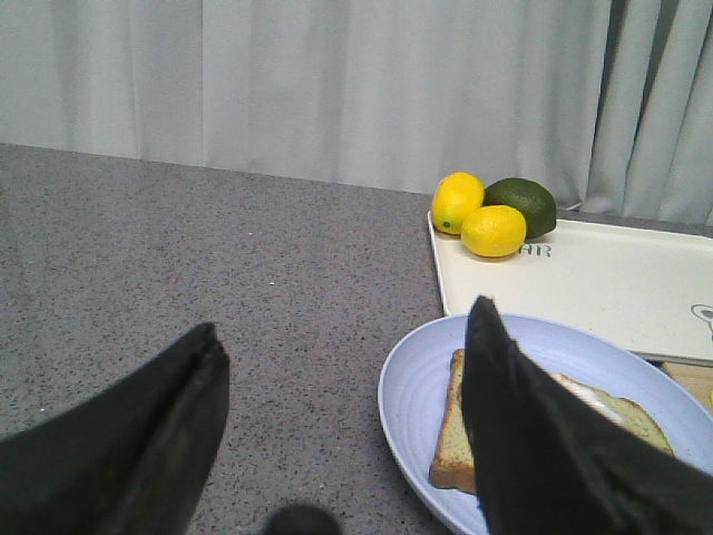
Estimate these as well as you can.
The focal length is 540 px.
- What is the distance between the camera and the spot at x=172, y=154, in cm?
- That's 75.4 cm.
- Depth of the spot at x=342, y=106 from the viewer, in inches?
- Looks like 28.4 in.
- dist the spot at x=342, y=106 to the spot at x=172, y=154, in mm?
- That's roughly 244 mm.
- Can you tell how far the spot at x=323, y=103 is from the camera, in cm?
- The camera is 71.9 cm from the spot at x=323, y=103.
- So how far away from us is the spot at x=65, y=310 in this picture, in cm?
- I'd say 44.7 cm.
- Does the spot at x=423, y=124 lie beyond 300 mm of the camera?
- yes
